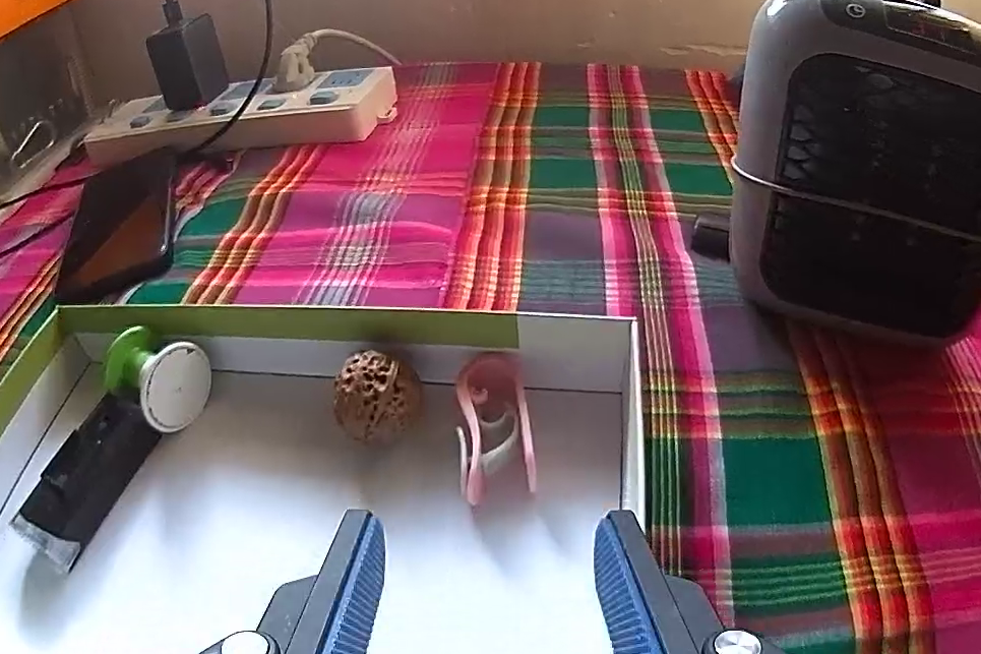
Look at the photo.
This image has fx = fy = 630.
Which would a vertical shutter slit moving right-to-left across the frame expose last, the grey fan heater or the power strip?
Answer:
the power strip
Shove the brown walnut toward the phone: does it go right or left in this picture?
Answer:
left
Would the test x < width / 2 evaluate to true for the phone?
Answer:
yes
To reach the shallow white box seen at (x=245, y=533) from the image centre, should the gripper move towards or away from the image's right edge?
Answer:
away from
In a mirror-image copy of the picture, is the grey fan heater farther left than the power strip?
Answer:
yes
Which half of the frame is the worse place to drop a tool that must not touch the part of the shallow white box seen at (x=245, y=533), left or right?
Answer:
left
